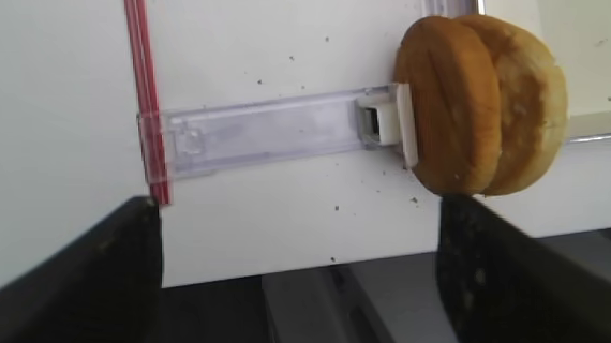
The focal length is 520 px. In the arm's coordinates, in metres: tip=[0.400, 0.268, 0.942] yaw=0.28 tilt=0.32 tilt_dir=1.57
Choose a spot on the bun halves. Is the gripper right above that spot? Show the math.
Bun halves: at (482, 118)
Going straight down, the gripper lands at: (267, 138)
Error right in the image: about 0.083 m
Error up in the image: about 0.019 m
Image right, in the arm's axes = (cos(yaw), sin(yaw)) = (cos(0.28), sin(0.28)) = (0.961, 0.276)
Image up, in the arm's axes = (-sin(yaw), cos(yaw)) = (-0.276, 0.961)
Move = error right * image right + error up * image up = 0.083 * (0.961, 0.276) + 0.019 * (-0.276, 0.961) = (0.075, 0.041) m
New position = tip + move = (0.400, 0.268) + (0.075, 0.041) = (0.475, 0.309) m
Length of the move = sqrt(0.075^2 + 0.041^2) = 0.085 m
Lined up (within 0.02 m)? 0.085 >= 0.02, so no
